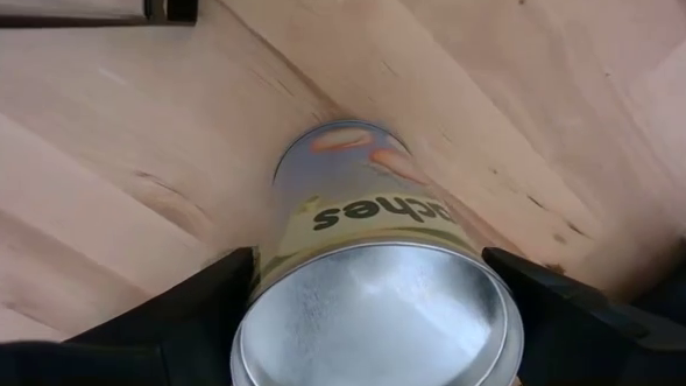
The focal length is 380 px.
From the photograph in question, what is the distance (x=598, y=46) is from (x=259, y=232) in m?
0.173

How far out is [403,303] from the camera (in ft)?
0.276

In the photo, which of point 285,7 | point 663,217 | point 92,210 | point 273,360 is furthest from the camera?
point 663,217

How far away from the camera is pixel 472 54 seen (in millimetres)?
160

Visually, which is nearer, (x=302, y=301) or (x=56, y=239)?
(x=302, y=301)

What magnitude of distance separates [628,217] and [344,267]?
0.194 meters

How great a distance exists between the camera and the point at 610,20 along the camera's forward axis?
0.162m

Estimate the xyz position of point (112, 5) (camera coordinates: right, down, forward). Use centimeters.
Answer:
(-8.6, -7.0, 13.9)

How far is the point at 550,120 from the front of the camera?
176 mm

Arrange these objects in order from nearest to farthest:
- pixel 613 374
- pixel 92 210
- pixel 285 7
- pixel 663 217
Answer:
1. pixel 613 374
2. pixel 285 7
3. pixel 92 210
4. pixel 663 217

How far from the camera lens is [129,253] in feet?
0.582

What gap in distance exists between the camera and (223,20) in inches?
5.71

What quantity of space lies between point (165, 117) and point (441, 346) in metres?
0.136

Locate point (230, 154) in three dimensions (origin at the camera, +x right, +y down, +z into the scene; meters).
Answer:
(-0.049, -0.017, 0.165)

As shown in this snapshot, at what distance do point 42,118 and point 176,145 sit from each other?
53 millimetres

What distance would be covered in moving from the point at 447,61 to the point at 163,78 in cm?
11.7

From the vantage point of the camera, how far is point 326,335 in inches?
3.37

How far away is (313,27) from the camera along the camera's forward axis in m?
0.150

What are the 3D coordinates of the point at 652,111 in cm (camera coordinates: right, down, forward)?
(14.6, -3.8, 17.9)

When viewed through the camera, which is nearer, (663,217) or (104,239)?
(104,239)

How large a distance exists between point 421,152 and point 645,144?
11.3 cm

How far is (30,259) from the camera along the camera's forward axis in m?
0.173

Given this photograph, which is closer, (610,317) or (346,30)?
(610,317)
